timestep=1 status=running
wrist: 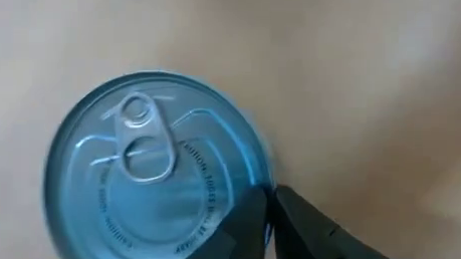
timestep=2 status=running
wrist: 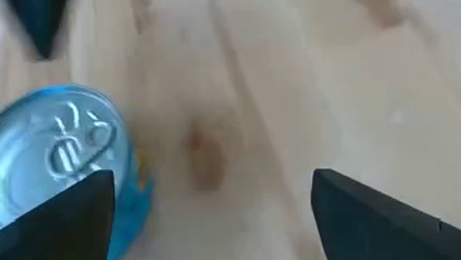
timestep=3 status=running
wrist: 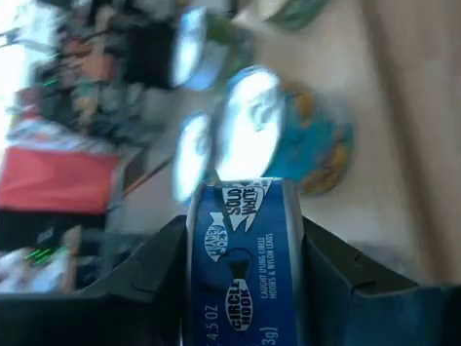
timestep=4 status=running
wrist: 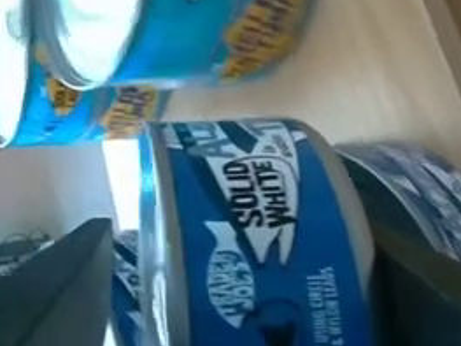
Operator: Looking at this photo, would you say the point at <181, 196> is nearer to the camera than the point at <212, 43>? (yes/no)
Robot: yes
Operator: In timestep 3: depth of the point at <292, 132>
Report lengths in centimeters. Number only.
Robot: 18.5
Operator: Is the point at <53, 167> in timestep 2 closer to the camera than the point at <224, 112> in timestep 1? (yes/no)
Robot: no
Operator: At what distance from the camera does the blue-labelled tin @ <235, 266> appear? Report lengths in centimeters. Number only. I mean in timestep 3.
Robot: 7.9
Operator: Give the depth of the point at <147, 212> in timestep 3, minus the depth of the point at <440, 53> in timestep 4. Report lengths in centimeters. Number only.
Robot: 346.0
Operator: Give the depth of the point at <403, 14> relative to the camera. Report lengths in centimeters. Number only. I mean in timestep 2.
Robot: 20.9
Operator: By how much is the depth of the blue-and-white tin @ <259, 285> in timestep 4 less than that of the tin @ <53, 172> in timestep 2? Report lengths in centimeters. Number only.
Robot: 8.0
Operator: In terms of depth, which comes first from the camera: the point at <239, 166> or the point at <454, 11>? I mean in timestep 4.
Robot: point at <239, 166>
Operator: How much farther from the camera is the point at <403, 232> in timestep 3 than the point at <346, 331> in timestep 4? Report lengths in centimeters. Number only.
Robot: 9.4
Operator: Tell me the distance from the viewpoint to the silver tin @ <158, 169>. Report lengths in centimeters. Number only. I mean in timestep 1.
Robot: 11.0
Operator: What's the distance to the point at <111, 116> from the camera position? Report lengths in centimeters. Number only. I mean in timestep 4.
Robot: 24.1
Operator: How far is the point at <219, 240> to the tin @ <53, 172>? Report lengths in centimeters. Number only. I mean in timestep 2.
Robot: 7.5
